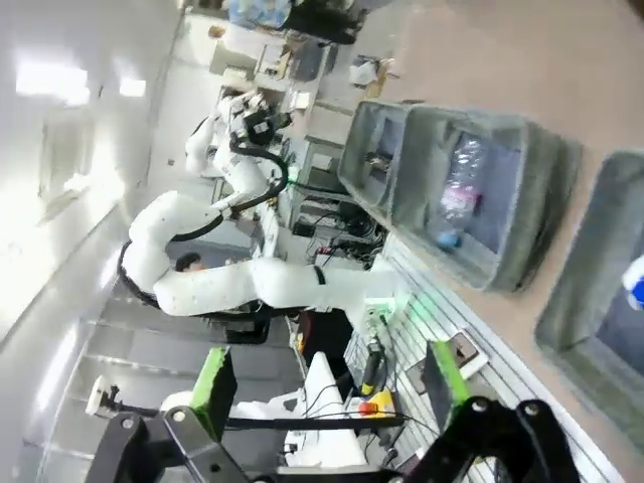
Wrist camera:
Query: Report the depth value at the point at (577, 315).
Result: The distance from the camera to the point at (577, 315) comes out to 32.6 centimetres.
Query: From where the camera is, is the point at (357, 378) the more distant one compared to the point at (389, 144)?
Result: yes
Query: What's the distance between the point at (577, 315) and the point at (389, 144)?
Result: The distance from the point at (577, 315) to the point at (389, 144) is 65.8 centimetres.
Query: How far is the point at (575, 323) from the point at (30, 354)?
Result: The actual distance between the point at (575, 323) and the point at (30, 354) is close to 328.6 centimetres.
Query: How far is the point at (307, 108) from me, looking through this camera?
Result: Looking through the camera, the point at (307, 108) is about 211.6 centimetres away.
Query: Find the distance between the point at (78, 273) and the point at (307, 108).
Result: The actual distance between the point at (78, 273) and the point at (307, 108) is close to 284.0 centimetres.
Query: Find which of the point at (78, 273) and the point at (575, 323) lies farther from the camera.
Result: Measured from the camera, the farther of the point at (78, 273) and the point at (575, 323) is the point at (78, 273).
